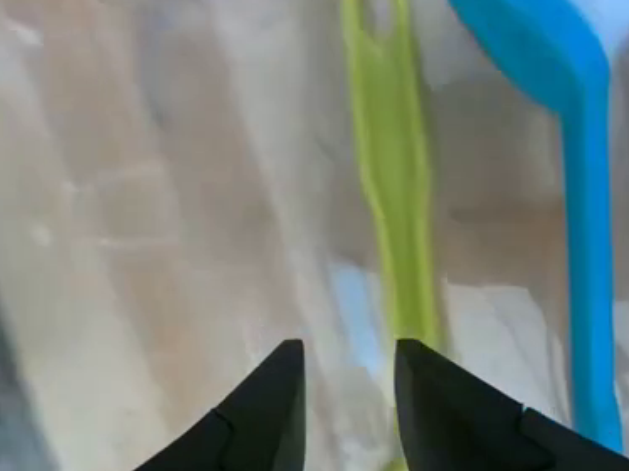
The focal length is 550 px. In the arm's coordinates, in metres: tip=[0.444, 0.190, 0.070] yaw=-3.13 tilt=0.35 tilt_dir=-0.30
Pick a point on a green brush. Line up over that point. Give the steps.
Green brush: at (389, 197)
Going straight down, the gripper lands at: (419, 279)
Offset right in the image ≈ -0.011 m
Offset up in the image ≈ 0.026 m
Image right, in the arm's axes = (cos(yaw), sin(yaw)) = (cos(-3.13), sin(-3.13)) = (-1.000, -0.012)
Image up, in the arm's axes = (-sin(yaw), cos(yaw)) = (0.012, -1.000)
Move = offset right × image right + offset up × image up = -0.011 × (-1.000, -0.012) + 0.026 × (0.012, -1.000) = (0.011, -0.026) m
New position = tip + move = (0.444, 0.190) + (0.011, -0.026) = (0.455, 0.164) m
Length of the move = √(0.011² + (-0.026)²) = 0.028 m
Already lined up (within 0.02 m)? 0.028 ≥ 0.02, so no
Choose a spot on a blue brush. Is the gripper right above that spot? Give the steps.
Blue brush: at (572, 164)
Going straight down, the gripper lands at: (419, 279)
Offset right in the image ≈ 0.040 m
Offset up in the image ≈ 0.038 m
Image right, in the arm's axes = (cos(yaw), sin(yaw)) = (cos(-3.13), sin(-3.13)) = (-1.000, -0.012)
Image up, in the arm's axes = (-sin(yaw), cos(yaw)) = (0.012, -1.000)
Move = offset right × image right + offset up × image up = 0.040 × (-1.000, -0.012) + 0.038 × (0.012, -1.000) = (-0.040, -0.038) m
New position = tip + move = (0.444, 0.190) + (-0.040, -0.038) = (0.404, 0.152) m
Length of the move = √((-0.040)² + (-0.038)²) = 0.055 m
Lined up (within 0.02 m)? 0.055 ≥ 0.02, so no
